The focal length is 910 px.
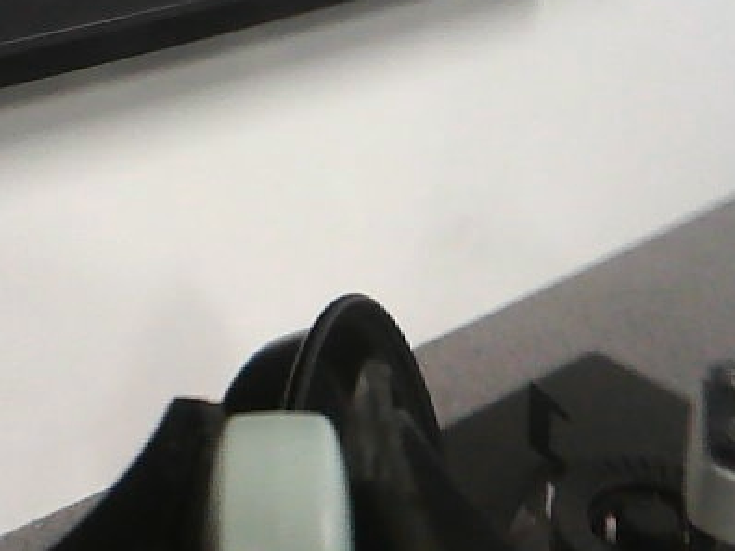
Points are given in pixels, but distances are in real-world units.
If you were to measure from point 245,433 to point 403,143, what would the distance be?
1.978 feet

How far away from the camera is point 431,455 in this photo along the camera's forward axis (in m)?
0.106

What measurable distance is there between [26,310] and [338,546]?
50.2cm

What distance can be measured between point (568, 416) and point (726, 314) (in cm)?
21.3

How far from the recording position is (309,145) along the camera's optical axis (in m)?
0.637

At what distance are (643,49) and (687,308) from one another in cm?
23.2

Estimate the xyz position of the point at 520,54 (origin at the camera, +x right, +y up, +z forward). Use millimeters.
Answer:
(121, 176, 736)

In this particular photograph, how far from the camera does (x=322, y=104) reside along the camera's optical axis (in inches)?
24.88

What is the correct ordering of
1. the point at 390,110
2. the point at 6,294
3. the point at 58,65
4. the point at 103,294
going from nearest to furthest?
1. the point at 58,65
2. the point at 6,294
3. the point at 103,294
4. the point at 390,110

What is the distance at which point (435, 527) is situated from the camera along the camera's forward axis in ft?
0.292

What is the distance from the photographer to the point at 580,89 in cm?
79.5

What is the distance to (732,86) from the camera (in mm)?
936

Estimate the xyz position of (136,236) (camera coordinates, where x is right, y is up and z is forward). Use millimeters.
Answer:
(-149, 25, 577)

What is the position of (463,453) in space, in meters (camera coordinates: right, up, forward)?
(0.068, -0.127, 0.661)

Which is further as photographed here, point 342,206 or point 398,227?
point 398,227

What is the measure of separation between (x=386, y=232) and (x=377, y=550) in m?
0.627

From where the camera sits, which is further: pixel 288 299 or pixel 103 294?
pixel 288 299

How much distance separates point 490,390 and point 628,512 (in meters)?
0.193

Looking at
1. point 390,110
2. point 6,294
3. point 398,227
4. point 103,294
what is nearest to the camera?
point 6,294

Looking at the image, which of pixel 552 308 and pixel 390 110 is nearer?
pixel 390 110

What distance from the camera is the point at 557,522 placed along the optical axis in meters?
0.548

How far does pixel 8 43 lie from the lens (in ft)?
1.393

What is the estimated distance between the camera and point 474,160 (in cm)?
74.7
